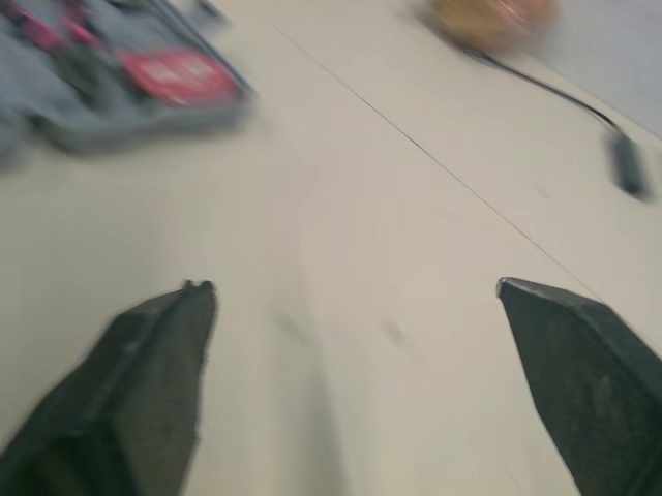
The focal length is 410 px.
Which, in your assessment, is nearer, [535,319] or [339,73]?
[535,319]

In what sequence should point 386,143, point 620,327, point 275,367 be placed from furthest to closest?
point 386,143
point 275,367
point 620,327

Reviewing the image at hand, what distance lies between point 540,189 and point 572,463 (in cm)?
30.9

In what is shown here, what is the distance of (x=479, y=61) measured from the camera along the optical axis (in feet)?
1.668

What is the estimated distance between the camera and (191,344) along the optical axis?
8.2 centimetres

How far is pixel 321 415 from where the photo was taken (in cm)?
15.7

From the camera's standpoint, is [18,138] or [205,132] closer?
[18,138]

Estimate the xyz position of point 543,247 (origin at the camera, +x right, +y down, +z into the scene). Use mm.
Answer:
(149, 1, 283)

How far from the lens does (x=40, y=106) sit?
0.202 meters

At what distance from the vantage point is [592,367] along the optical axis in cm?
6.6

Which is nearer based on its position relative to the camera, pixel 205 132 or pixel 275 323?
pixel 275 323

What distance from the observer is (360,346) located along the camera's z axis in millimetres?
183

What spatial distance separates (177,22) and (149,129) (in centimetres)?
12.8

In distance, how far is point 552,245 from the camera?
0.288 m

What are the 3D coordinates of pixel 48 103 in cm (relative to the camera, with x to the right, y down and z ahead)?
(-14.8, -7.4, 21.0)

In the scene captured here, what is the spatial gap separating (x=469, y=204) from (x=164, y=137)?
0.206 meters

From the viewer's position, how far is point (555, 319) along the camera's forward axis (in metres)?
0.076

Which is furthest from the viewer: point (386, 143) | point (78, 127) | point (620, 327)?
point (386, 143)

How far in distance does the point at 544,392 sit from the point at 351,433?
0.309 feet

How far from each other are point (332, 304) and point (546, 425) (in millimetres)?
123

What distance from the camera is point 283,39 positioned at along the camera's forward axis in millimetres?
380

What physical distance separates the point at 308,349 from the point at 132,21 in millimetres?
279

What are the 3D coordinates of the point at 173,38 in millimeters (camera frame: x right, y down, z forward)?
(-116, -151, 294)
